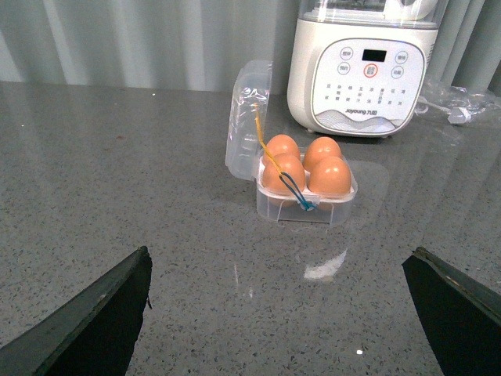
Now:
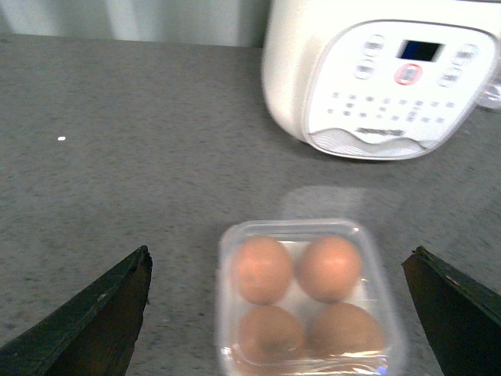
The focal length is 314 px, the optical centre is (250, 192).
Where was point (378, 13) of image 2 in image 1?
[347, 36]
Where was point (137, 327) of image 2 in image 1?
on the gripper
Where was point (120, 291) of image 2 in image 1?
on the gripper
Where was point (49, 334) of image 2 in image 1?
on the gripper
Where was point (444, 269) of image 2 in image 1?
on the gripper
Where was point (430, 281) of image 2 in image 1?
on the gripper
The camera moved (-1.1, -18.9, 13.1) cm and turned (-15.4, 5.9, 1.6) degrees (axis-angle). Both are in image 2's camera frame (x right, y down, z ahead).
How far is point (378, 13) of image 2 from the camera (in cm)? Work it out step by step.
In image 1: (347, 36)
Lens distortion: small
With the camera's turn undone = (347, 36) rotated by (15.4, -5.9, -1.6) degrees = (321, -85)
Disparity in y = -85 - 13 = -98 px
Pixels from centre = -85 - 192 = -277 px
Depth = (focal length · move down - pixels from centre · move ahead) / disparity = (314 · (-18.9) - (-277) · 13.1) / (-98) = (-5934.6 - (-3628.7)) / (-98) = -2305.9 / (-98) = 23.5 cm
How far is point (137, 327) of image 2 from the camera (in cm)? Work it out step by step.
In image 1: it moves with the camera, so can't triangulate
Depth ≈ 9.1 cm
